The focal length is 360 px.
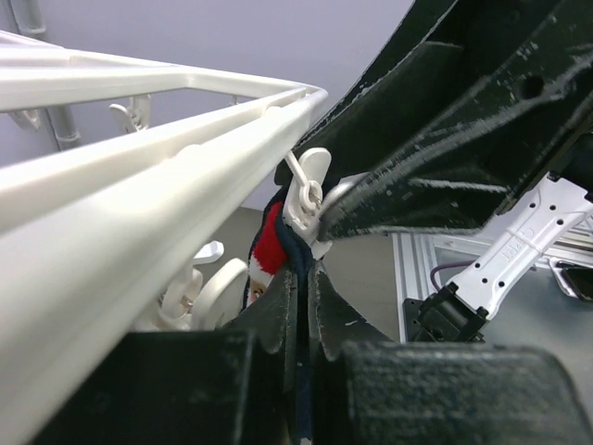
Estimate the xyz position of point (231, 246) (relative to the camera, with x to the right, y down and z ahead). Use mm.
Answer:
(-132, 43, 680)

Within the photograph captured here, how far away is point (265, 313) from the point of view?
0.091 metres

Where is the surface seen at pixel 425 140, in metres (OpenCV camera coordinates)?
(0.042, -0.028, 0.122)

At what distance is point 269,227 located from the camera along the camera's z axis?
14.3cm

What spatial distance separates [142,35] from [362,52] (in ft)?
1.211

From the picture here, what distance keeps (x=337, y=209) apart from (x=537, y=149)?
3.04 inches

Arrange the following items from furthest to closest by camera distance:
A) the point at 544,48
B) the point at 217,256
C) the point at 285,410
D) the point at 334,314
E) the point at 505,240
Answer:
the point at 217,256 → the point at 505,240 → the point at 544,48 → the point at 334,314 → the point at 285,410

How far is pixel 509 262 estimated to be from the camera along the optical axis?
453 mm

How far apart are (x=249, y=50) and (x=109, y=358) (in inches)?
25.35

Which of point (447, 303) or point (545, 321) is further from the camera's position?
point (545, 321)

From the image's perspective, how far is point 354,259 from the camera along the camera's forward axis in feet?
2.319

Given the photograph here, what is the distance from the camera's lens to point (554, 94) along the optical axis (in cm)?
11.5

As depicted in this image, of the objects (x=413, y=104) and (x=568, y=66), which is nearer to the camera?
(x=568, y=66)

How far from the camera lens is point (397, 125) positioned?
0.153 metres

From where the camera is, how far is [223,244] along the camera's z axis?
2.234 feet

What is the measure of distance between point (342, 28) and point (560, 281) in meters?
0.651

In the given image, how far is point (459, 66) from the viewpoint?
0.485 feet
